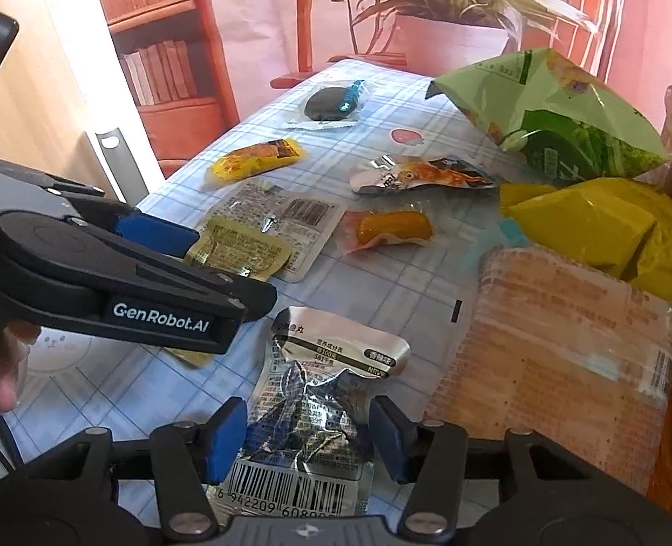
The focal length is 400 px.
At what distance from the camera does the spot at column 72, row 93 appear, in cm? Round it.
roughly 75 cm

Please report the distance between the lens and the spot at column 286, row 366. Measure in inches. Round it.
roughly 6 in

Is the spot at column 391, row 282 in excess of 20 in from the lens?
no

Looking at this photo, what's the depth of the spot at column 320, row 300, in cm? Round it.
roughly 21 cm

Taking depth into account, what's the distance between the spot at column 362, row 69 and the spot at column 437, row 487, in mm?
roughly 466 mm

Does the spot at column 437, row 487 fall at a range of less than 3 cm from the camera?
no

